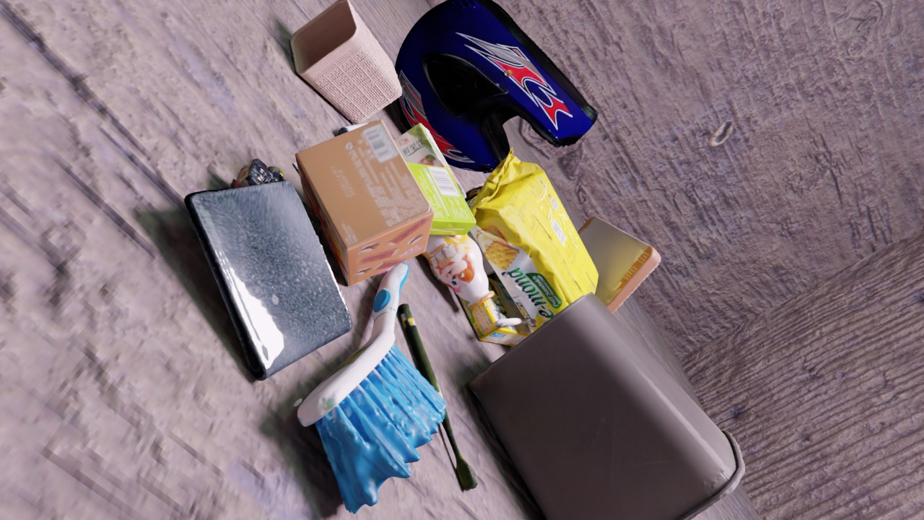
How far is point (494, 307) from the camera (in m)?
0.857
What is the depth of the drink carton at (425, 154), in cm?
94.7
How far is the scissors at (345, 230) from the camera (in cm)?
61.7
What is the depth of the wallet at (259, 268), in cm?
43.6
